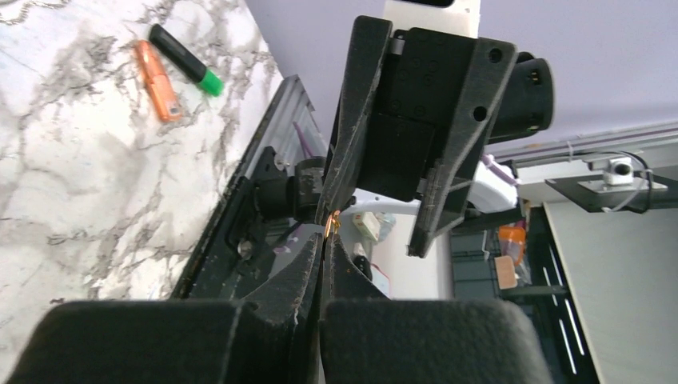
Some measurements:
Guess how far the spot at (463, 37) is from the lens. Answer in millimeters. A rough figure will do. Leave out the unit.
184
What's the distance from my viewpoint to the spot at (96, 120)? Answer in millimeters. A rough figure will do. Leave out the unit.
311
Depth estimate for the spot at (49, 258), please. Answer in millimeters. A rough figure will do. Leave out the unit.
263
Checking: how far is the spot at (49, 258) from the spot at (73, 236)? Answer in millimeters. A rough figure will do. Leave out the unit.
24
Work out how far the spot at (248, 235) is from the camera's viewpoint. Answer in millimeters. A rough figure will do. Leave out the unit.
492
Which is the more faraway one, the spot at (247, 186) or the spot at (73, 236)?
spot at (247, 186)
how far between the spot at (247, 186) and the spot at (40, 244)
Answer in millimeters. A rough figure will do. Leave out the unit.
270
